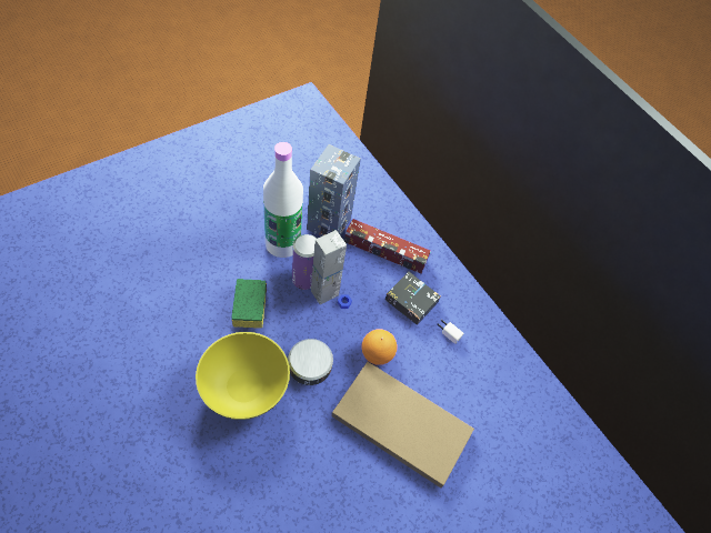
pixel [239, 508] camera range (m):
1.1
which farther the can located at [302, 261] or pixel [116, 44]:
pixel [116, 44]
deeper object, pixel [377, 201] vs pixel [366, 434]:
pixel [377, 201]
